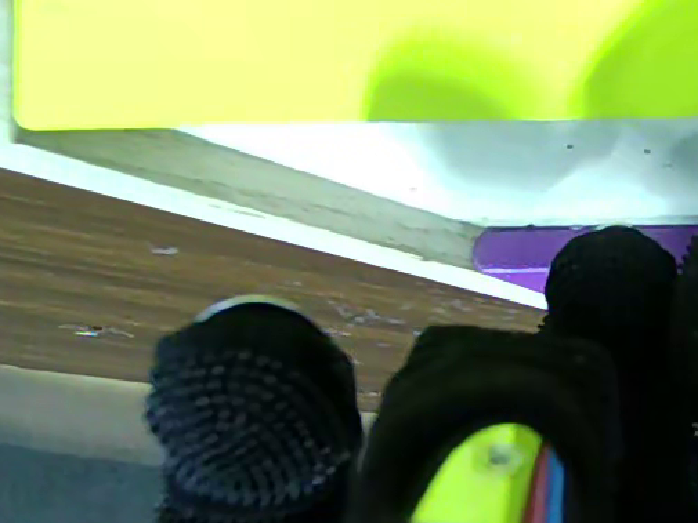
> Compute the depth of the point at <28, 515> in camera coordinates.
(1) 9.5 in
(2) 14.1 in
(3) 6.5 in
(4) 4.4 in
2
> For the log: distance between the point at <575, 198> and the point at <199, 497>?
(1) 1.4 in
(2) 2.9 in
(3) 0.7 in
2
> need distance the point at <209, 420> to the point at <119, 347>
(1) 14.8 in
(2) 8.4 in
2
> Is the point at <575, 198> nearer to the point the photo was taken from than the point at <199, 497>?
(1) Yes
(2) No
2
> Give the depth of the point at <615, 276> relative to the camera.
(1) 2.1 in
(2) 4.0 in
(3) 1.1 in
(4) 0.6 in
2
